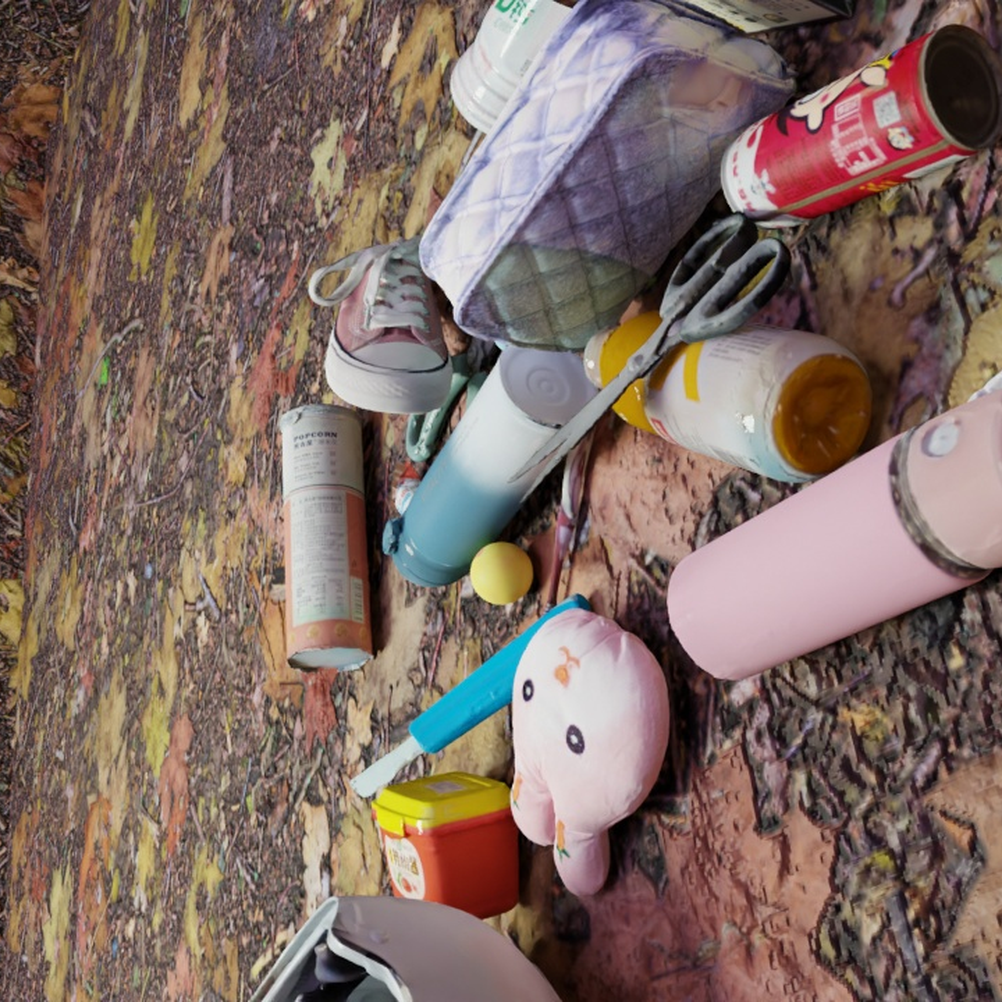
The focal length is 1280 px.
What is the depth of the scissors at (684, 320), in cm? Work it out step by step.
Opposite edges: (519, 483), (765, 239)
True size parallel to the image plane: about 16.3 cm
Size in pixels = sqrt((765 - 519)^2 + (483 - 239)^2) = 346 px
Depth = focal length * true size / size in pixels = 1280 * 16.3 / 346 = 60.3 cm
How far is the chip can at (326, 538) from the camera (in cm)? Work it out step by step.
Opposite edges: (322, 405), (329, 668)
True size parallel to the image plane: about 21.7 cm
Size in pixels = sqrt((329 - 322)^2 + (668 - 405)^2) = 263 px
Depth = focal length * true size / size in pixels = 1280 * 21.7 / 263 = 105.6 cm
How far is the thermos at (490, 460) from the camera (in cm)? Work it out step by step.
Opposite edges: (563, 352), (410, 582)
True size parallel to the image plane: about 17.6 cm
Size in pixels = sqrt((563 - 410)^2 + (582 - 352)^2) = 276 px
Depth = focal length * true size / size in pixels = 1280 * 17.6 / 276 = 81.6 cm
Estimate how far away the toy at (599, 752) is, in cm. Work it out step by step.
Opposite edges: (589, 609), (589, 895)
True size parallel to the image plane: about 15.9 cm
Size in pixels = 895 - 609 = 286 px
Depth = focal length * true size / size in pixels = 1280 * 15.9 / 286 = 71.2 cm
